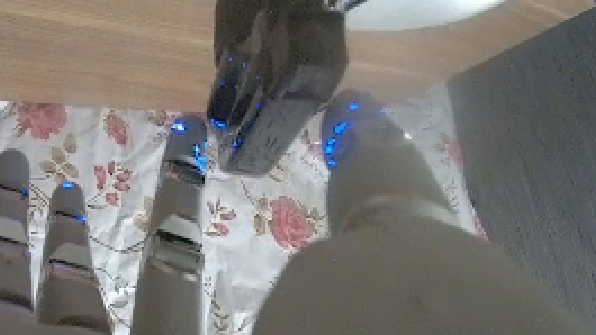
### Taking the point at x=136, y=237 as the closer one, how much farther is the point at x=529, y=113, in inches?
By about 55.2 inches.

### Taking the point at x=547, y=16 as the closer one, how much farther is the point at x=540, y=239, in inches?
By about 45.7 inches.

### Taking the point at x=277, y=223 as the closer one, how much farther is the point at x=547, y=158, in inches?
By about 47.8 inches.

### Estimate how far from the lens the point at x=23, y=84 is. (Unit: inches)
Depth: 20.1 inches.

